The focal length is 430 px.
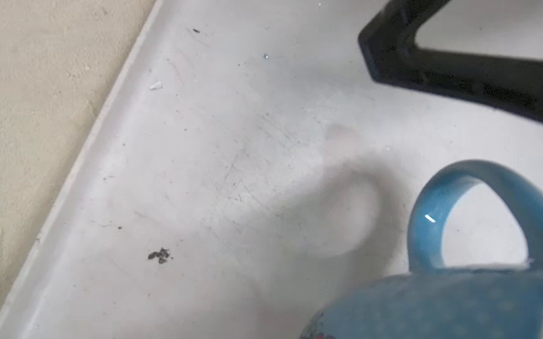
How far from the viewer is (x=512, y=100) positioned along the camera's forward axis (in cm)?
11.5

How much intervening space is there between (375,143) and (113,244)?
12.5 cm

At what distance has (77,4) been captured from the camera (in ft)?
0.685

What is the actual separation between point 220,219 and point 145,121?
52mm

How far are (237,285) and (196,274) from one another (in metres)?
0.017

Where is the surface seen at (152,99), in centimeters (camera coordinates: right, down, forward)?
(-5.3, -2.8, 19.4)

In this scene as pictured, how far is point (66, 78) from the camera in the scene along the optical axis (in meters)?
0.193

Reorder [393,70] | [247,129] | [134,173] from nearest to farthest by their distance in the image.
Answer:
[393,70] < [134,173] < [247,129]

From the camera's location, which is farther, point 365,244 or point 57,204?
point 365,244

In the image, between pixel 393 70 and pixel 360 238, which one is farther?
pixel 360 238

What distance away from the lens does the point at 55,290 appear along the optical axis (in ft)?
0.502

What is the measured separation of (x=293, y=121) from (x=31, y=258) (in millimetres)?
123

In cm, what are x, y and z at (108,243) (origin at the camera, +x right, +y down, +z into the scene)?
(-6.5, 2.8, 16.5)

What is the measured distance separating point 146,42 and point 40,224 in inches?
3.39

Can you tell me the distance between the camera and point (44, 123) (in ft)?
0.598

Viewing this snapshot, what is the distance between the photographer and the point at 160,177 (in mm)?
180

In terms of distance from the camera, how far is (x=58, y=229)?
0.516 feet

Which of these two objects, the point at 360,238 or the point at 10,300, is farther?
the point at 360,238

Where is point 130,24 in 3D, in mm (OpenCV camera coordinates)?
(-68, -62, 211)

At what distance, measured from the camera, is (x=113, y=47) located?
20.4 centimetres

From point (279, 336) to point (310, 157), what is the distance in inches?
2.98

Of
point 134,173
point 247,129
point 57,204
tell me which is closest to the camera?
point 57,204

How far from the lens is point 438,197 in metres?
0.152
